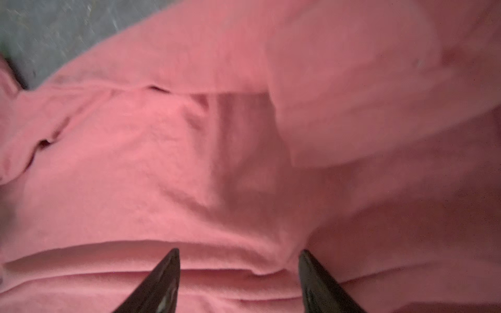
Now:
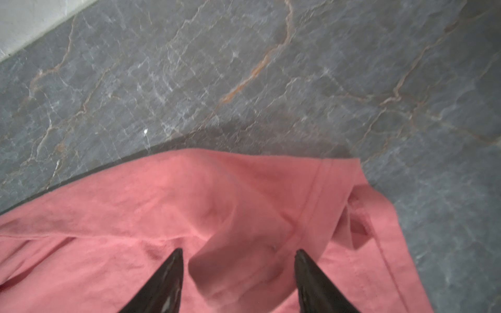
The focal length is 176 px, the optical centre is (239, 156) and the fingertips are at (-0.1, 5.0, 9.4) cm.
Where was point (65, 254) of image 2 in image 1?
[104, 111]
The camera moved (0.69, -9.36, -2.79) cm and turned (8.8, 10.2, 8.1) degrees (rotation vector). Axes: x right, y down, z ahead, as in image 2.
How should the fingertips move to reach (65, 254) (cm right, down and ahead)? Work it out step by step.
Same point in image 1: (104, 111)
Lens distortion: small
With the camera's turn undone = (104, 111) rotated by (-8.8, -10.2, -8.1) degrees = (45, 158)
Parallax in y = 158 - 254 = -96 px
Pixels from centre = 158 - 156 = 2 px
Depth = (focal length * move down - pixels from centre * move ahead) / parallax = (176 * (-9.36) - 2 * (-2.79)) / (-96) = (-1647.36 - (-5.58)) / (-96) = -1641.78 / (-96) = 17.1 cm
Right of the camera ~ -17.0 cm
Down from the camera ~ 8.9 cm
From the fingertips = (right, down, depth) - fingertips = (-17.0, 8.9, 17.1) - (-0.1, 5.0, 9.4) = (-16.9, 3.9, 7.7) cm
Between the fingers? no
